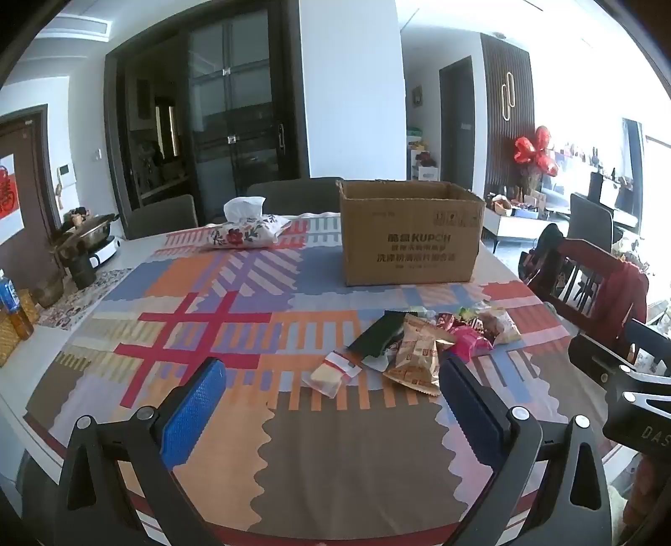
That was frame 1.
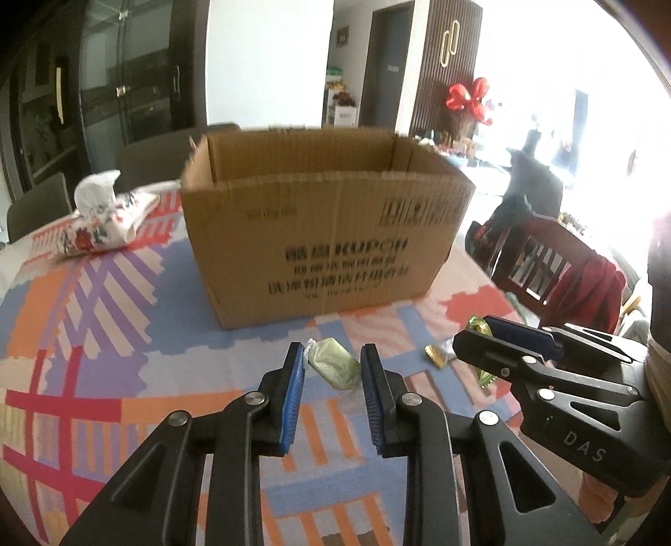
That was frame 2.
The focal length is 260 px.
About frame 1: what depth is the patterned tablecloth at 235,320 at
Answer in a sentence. The distance from the camera to the patterned tablecloth at 235,320 is 36.5 cm.
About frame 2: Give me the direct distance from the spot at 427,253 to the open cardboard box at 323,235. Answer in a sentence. As the crow flies, the spot at 427,253 to the open cardboard box at 323,235 is 10.7 cm.
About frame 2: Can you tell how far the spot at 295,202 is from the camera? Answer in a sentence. Judging by eye, the spot at 295,202 is 15.3 cm from the camera.
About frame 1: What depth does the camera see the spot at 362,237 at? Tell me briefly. The depth of the spot at 362,237 is 37.4 cm.
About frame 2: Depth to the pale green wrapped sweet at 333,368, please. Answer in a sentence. The pale green wrapped sweet at 333,368 is at a depth of 11.0 cm.
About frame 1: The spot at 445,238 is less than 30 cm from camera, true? No
